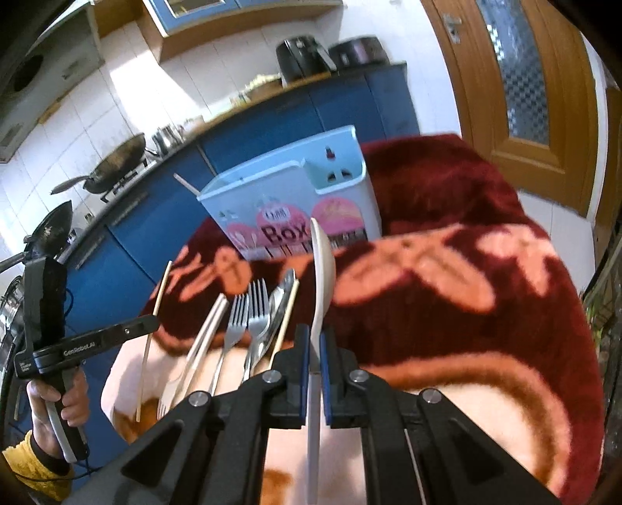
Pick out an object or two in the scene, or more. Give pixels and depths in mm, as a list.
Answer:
- pale plastic spoon (321, 269): 110 mm

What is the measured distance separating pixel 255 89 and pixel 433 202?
991 millimetres

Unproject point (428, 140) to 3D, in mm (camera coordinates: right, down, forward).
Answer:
(226, -251, 371)

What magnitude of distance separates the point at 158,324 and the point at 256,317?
11.1cm

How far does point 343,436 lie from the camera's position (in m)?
0.12

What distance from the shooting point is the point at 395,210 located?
0.27m

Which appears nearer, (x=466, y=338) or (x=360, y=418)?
(x=360, y=418)

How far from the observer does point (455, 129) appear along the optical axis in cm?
104.4

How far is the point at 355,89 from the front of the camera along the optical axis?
33.45 inches

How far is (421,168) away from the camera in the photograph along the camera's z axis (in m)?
0.30

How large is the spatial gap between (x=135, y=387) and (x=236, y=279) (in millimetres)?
207

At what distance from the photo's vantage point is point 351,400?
7.2cm

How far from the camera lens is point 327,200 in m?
0.22

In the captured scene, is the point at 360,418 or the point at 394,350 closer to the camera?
the point at 360,418

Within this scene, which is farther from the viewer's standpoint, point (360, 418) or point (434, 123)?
point (434, 123)

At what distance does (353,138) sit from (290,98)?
0.73 m

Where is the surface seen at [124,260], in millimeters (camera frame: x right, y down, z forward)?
(-586, -29, 580)

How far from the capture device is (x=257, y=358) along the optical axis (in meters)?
0.18
